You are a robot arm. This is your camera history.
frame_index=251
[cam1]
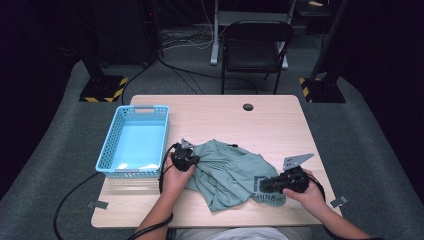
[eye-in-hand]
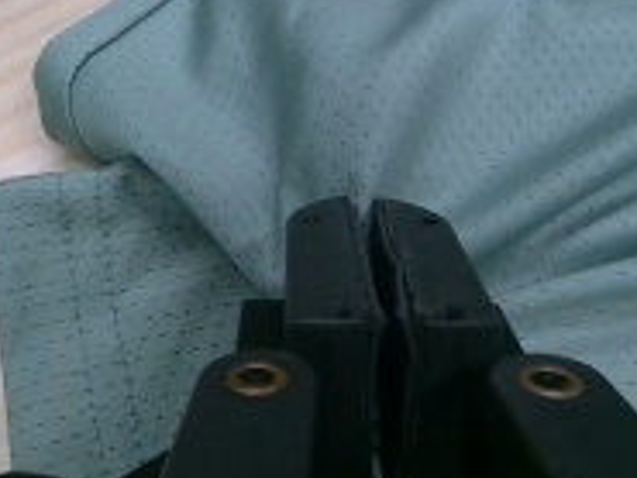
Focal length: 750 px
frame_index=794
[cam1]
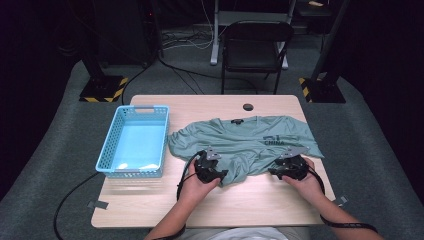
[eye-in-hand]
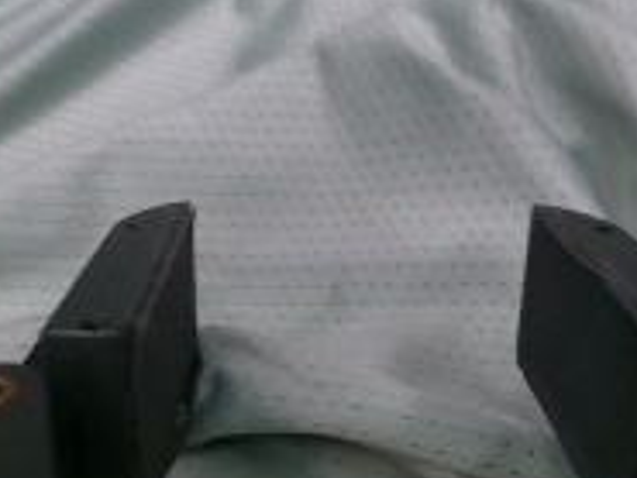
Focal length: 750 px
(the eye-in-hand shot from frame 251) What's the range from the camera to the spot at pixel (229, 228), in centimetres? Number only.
11.2

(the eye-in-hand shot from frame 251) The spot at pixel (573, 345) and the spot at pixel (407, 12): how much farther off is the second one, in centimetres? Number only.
3.2

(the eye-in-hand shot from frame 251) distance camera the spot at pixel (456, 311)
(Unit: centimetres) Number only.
8.2

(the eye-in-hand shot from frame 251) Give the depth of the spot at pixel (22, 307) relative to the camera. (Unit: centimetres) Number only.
10.1

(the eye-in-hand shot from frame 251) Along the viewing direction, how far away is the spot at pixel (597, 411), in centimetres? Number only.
6.9

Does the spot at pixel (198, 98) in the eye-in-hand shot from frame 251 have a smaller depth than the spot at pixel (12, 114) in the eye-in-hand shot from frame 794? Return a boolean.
True

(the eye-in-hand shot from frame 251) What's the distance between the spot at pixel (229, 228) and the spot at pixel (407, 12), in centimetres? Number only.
6.5

